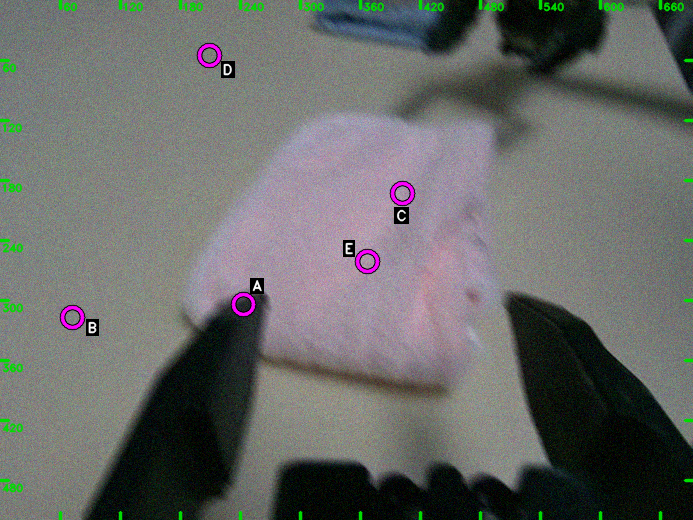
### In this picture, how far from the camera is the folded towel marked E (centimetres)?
Around 19.6 cm

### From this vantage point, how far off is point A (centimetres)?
Around 10.8 cm

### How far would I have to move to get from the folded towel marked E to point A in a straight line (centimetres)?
Around 9.5 cm

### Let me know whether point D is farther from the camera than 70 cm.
No

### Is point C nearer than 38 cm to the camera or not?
Yes

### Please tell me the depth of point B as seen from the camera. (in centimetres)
Around 20.5 cm

